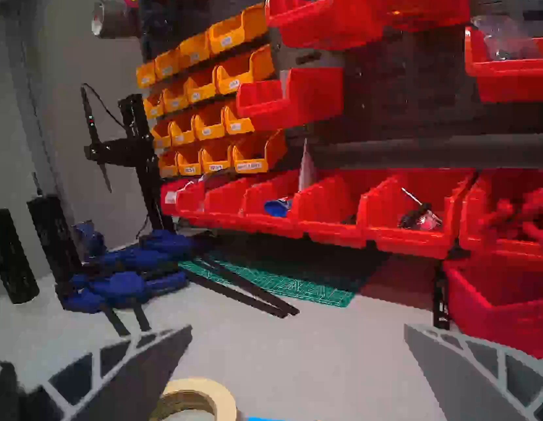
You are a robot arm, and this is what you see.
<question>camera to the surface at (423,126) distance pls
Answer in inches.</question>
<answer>around 18.3 in</answer>
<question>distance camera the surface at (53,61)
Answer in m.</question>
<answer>around 1.672 m</answer>
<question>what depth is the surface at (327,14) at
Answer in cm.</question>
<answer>around 35.9 cm</answer>
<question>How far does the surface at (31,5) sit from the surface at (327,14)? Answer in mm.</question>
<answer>around 2318 mm</answer>
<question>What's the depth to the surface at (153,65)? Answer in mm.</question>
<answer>around 750 mm</answer>
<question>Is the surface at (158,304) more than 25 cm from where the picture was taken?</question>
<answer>yep</answer>
